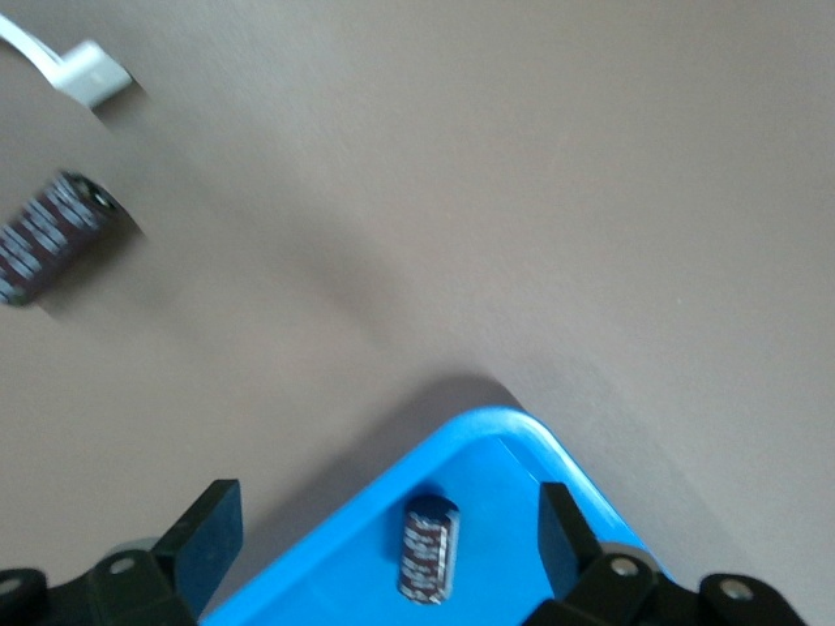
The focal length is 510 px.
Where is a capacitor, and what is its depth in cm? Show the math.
Position in the image: (428, 547)
Edge pixels: (400, 546), (455, 551)
Size in the image = √((455 - 400)² + (551 - 546)²) = 55 px
True size ≈ 2.8 cm
Depth = focal length × true size / size in the image = 510 × 2.8 / 55 = 26.0 cm
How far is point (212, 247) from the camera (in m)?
0.247
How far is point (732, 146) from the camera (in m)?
0.261
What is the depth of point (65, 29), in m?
0.227
